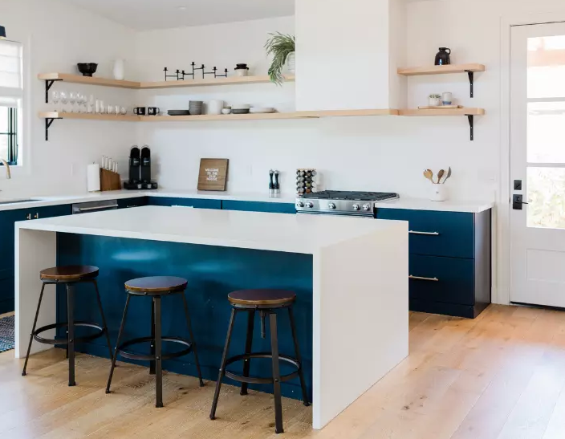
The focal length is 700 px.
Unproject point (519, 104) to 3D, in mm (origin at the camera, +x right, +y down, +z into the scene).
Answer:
(1841, -891, 5536)

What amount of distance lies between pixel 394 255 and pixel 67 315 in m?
2.00

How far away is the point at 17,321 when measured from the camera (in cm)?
415

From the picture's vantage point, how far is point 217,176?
273 inches

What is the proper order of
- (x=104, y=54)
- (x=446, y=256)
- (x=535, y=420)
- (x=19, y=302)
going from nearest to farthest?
(x=535, y=420) < (x=19, y=302) < (x=446, y=256) < (x=104, y=54)

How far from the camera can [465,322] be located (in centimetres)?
514

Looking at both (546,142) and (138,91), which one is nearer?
(546,142)

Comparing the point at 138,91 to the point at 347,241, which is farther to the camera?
the point at 138,91

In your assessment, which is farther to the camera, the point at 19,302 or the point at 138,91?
the point at 138,91

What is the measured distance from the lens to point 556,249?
5.46 m

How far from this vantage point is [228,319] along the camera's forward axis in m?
3.72

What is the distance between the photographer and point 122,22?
699 centimetres

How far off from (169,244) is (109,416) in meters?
1.05

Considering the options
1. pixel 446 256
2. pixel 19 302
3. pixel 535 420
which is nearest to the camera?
pixel 535 420

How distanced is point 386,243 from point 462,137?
2270mm

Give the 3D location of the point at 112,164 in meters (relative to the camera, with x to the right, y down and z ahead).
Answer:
(-1.71, -0.55, 6.99)

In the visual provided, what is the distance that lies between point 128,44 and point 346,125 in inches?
101

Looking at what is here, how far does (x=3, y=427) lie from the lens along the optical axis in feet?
10.1

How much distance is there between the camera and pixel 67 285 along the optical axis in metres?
3.76

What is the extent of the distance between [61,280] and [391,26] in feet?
11.0

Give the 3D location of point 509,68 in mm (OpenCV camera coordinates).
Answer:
(1766, -1176, 5557)

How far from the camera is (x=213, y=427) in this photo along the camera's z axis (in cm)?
313

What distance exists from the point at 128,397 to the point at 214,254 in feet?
2.84
